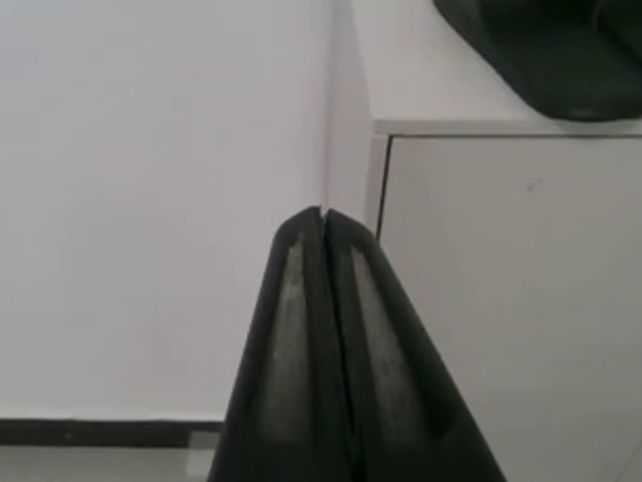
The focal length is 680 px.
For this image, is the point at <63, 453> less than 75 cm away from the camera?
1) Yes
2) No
2
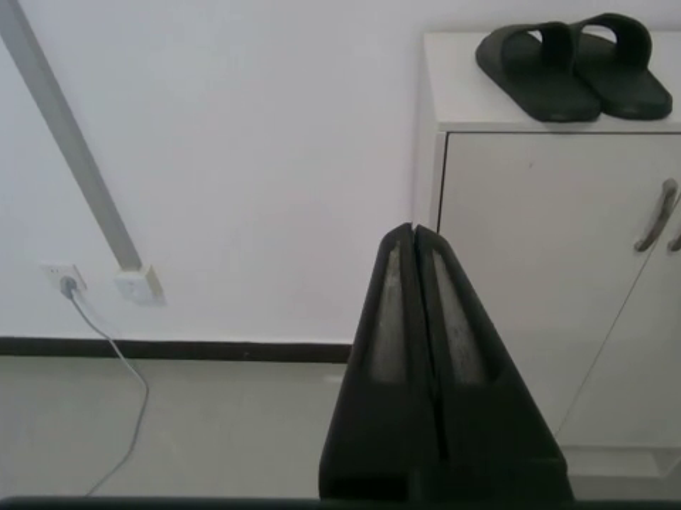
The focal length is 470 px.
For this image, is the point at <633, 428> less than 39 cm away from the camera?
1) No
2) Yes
1
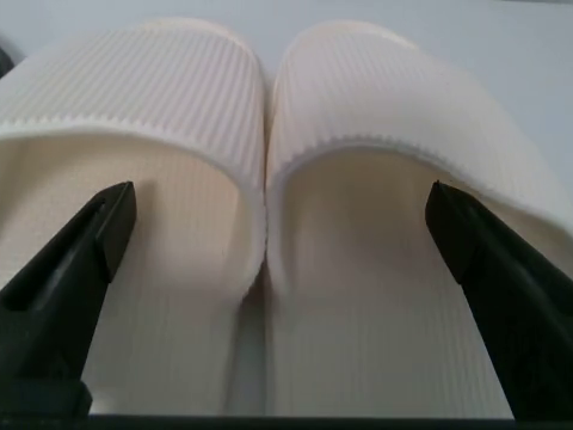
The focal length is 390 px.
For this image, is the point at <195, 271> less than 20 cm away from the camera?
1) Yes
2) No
1
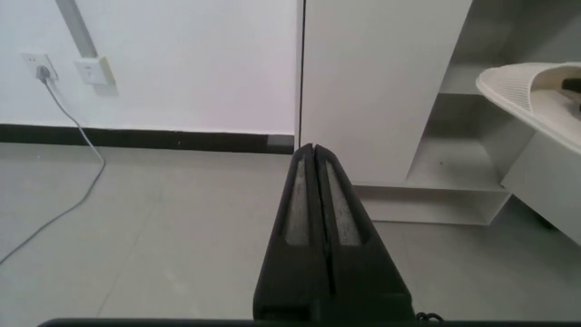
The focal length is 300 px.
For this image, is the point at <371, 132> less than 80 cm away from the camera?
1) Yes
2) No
1
